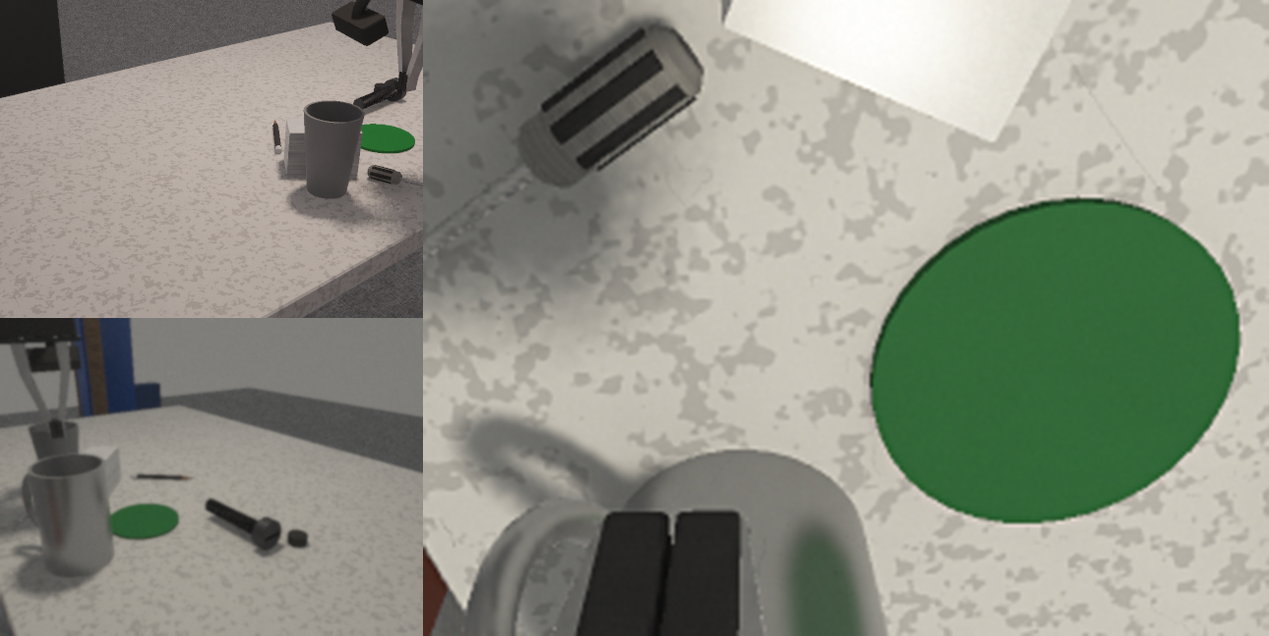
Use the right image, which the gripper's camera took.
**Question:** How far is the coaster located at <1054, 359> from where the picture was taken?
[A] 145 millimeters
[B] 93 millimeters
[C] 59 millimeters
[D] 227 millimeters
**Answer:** [D] 227 millimeters

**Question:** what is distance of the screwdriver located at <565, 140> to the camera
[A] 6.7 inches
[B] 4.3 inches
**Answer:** [A] 6.7 inches

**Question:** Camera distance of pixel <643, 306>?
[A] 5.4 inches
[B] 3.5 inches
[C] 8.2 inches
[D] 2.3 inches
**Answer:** [C] 8.2 inches

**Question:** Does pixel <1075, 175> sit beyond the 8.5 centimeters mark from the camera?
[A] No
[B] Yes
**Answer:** [B] Yes

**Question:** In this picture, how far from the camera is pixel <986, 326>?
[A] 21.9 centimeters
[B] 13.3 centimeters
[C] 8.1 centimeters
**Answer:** [A] 21.9 centimeters

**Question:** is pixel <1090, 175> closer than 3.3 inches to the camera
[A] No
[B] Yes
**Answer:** [A] No

